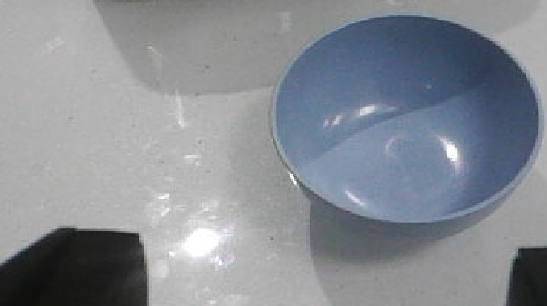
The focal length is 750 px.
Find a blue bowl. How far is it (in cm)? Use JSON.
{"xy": [408, 121], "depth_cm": 42.9}
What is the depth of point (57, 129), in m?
0.445
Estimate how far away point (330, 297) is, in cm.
37.2
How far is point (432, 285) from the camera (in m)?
0.375
